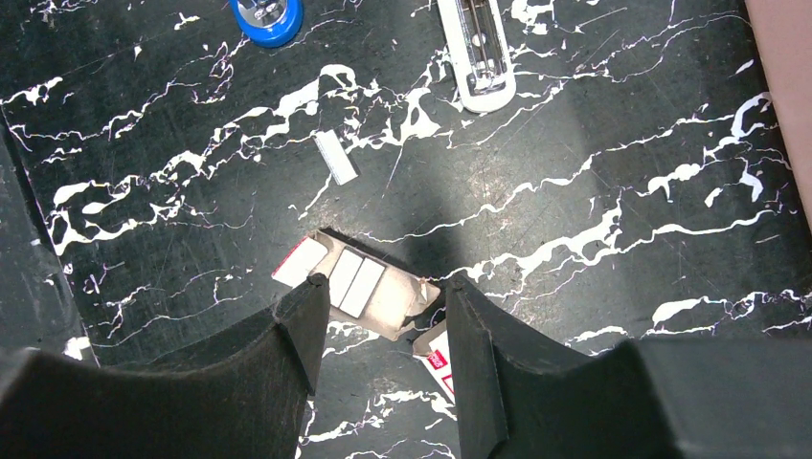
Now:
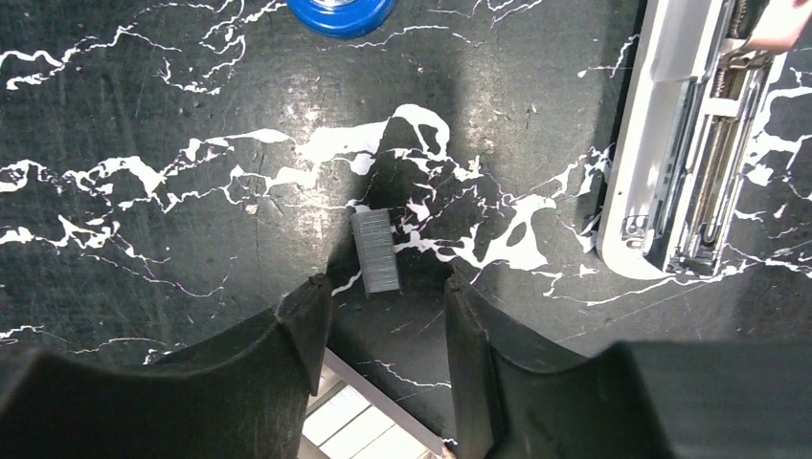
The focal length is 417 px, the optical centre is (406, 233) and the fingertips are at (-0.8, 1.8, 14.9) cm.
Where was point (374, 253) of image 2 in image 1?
[335, 158]
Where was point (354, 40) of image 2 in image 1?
[288, 44]
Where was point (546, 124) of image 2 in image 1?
[404, 48]
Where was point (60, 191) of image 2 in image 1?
[149, 188]
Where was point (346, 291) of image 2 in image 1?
[326, 190]
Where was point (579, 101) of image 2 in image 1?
[418, 29]
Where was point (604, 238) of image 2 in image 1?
[461, 94]
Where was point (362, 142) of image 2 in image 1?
[308, 95]
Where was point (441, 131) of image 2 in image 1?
[349, 73]
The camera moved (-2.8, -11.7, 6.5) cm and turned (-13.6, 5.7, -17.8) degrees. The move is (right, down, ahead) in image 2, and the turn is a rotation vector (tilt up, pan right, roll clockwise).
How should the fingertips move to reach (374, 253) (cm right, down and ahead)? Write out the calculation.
Same point in image 1: (335, 158)
Lens distortion: small
With the camera's turn undone = (335, 158) rotated by (13.6, -5.7, 17.8) degrees = (330, 20)
Shift in y = 20 − 253 = -233 px
Pixels from centre = 20 − 233 = -213 px
Depth = (focal length × move down − pixels from centre × move ahead) / shift = (417 × (-11.7) − (-213) × 6.5) / (-233) = (-4878.9 − (-1384.5)) / (-233) = -3494.4 / (-233) = 15.0 cm
Right of the camera = (x − centre x) × depth / focal length = (374 − 406) × 15.0 / 417 = -1.2 cm
Down from the camera = (y − centre y) × depth / focal length = (253 − 233) × 15.0 / 417 = 0.7 cm
From the fingertips = (right, down, depth) − fingertips = (-1.2, 0.7, 15.0) − (-0.8, 1.8, 14.9) = (-0.4, -1.1, 0.1) cm
Between the fingers? maybe
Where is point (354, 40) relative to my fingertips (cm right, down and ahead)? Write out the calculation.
Same point in image 1: (288, 44)
Lens distortion: small
With the camera's turn undone = (288, 44) rotated by (13.6, -5.7, 17.8) degrees = (313, -142)
Shift in y = -142 − 40 = -182 px
Pixels from centre = -142 − 233 = -375 px
Depth = (focal length × move down − pixels from centre × move ahead) / shift = (417 × (-11.7) − (-375) × 6.5) / (-182) = (-4878.9 − (-2437.5)) / (-182) = -2441.4 / (-182) = 13.4 cm
Right of the camera = (x − centre x) × depth / focal length = (354 − 406) × 13.4 / 417 = -1.7 cm
Down from the camera = (y − centre y) × depth / focal length = (40 − 233) × 13.4 / 417 = -6.2 cm
From the fingertips = (right, down, depth) − fingertips = (-1.7, -6.2, 13.4) − (-0.8, 1.8, 14.9) = (-0.9, -8.0, -1.5) cm
Between the fingers? no
